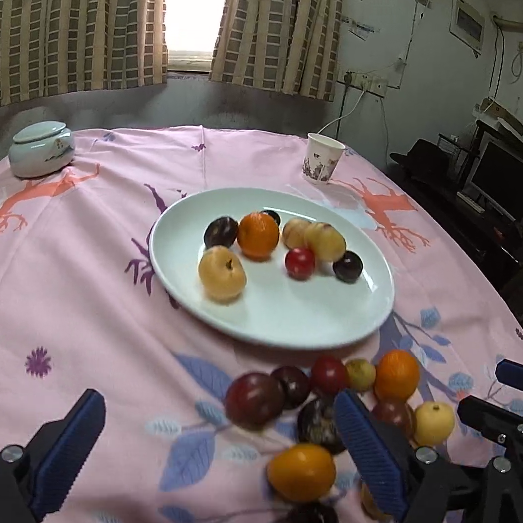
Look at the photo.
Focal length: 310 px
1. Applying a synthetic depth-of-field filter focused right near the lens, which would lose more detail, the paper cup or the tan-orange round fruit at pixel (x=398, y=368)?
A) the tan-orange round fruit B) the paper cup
B
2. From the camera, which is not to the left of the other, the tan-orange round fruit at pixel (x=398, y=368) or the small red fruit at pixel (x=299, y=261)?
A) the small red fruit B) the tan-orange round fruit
B
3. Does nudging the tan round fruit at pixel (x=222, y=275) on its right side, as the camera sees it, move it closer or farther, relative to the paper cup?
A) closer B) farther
B
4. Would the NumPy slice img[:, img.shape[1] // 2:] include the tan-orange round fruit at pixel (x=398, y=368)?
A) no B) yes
B
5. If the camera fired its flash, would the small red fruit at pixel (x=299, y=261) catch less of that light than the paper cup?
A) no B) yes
A
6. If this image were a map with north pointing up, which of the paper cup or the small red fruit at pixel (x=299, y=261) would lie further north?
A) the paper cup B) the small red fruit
A
